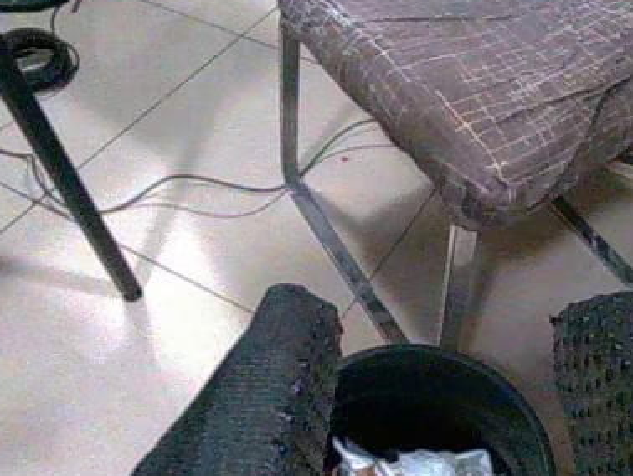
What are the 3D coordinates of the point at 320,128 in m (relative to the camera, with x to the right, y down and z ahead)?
(0.010, -0.189, 1.191)

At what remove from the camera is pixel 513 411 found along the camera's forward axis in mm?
608

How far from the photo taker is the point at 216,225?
107.5 cm

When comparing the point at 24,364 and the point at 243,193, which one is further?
the point at 243,193

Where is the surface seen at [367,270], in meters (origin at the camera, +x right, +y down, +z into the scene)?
(0.076, 0.048, 0.991)

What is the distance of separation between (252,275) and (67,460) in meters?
0.334

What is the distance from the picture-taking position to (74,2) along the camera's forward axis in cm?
151.7

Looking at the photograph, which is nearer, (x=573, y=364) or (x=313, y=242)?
(x=573, y=364)

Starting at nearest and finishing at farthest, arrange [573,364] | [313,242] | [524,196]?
[573,364] < [524,196] < [313,242]

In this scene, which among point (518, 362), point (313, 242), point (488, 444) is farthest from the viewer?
point (313, 242)

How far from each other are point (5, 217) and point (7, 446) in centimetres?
39.5

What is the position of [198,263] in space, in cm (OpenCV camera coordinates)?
(-17.1, 3.9, 103.3)

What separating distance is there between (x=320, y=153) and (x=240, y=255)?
23.8 cm

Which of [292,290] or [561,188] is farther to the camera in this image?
[561,188]

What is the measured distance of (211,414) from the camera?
70mm

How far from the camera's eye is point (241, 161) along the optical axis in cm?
115.6

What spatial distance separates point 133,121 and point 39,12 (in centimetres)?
44.8

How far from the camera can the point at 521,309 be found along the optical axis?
94.0 cm

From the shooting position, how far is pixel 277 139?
1181mm

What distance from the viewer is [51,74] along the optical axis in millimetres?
1336

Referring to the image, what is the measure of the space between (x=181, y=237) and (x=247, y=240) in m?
0.101

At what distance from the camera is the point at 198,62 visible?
1336 mm

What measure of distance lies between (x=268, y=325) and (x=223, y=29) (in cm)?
139.1
